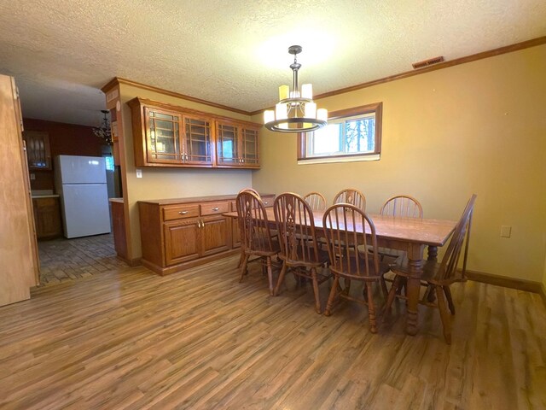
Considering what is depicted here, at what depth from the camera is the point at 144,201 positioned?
3.26 meters

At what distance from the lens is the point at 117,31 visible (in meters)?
2.08

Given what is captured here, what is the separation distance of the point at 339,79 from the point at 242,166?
1.96 meters

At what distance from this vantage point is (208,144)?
12.4ft

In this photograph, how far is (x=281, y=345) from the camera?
1758mm

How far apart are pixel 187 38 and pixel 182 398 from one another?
2597mm

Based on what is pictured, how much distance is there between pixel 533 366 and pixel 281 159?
140 inches

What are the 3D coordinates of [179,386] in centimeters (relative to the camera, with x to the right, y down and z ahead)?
(-52, 100, 142)

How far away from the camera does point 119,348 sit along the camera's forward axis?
174 centimetres

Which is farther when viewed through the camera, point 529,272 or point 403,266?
point 529,272

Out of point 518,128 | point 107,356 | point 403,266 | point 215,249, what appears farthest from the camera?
point 215,249

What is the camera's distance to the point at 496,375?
1460 millimetres

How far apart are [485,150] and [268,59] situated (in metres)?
2.39

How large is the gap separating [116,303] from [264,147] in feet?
10.5

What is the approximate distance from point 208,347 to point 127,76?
3.00 meters

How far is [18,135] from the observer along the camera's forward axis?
232cm

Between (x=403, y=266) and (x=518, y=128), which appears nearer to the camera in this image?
(x=403, y=266)

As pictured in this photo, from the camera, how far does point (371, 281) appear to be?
191 centimetres

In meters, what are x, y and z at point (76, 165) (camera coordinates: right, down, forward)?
(-3.74, -0.75, 4.88)

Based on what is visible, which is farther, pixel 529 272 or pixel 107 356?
pixel 529 272

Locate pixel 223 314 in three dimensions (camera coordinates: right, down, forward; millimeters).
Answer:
(-411, 919, 2154)

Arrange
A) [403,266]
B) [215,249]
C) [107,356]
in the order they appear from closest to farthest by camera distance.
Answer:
[107,356] < [403,266] < [215,249]

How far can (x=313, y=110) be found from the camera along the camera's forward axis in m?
2.23
